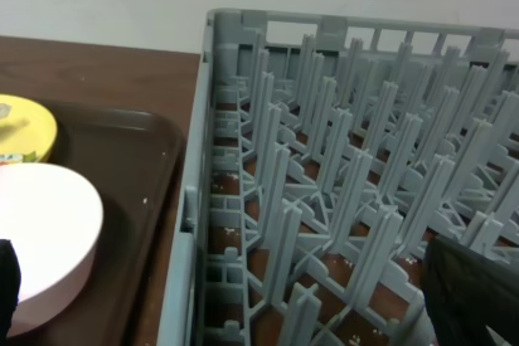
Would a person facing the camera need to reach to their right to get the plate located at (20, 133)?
yes

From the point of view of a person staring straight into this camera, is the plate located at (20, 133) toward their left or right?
right

